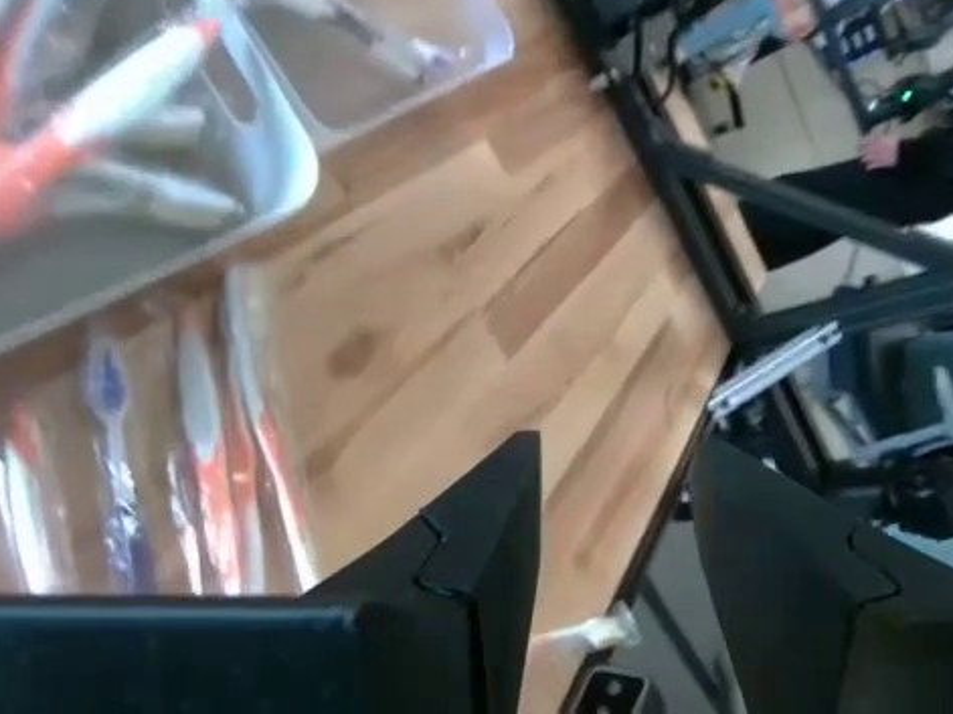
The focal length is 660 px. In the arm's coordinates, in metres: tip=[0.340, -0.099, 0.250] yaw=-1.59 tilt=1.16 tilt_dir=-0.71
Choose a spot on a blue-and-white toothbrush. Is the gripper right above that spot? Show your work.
Blue-and-white toothbrush: at (132, 569)
Going straight down, the gripper lands at: (55, 568)
Error right in the image ≈ 0.024 m
Error up in the image ≈ 0.002 m
Image right, in the arm's axes = (cos(yaw), sin(yaw)) = (cos(-1.59), sin(-1.59)) = (-0.019, -1.000)
Image up, in the arm's axes = (-sin(yaw), cos(yaw)) = (1.000, -0.019)
Move = error right × image right + error up × image up = 0.024 × (-0.019, -1.000) + 0.002 × (1.000, -0.019) = (0.002, -0.024) m
Goal = tip + move = (0.340, -0.099) + (0.002, -0.024) = (0.342, -0.123) m
Length of the move = √(0.002² + (-0.024)²) = 0.024 m
Lined up (within 0.02 m)? 0.024 ≥ 0.02, so no
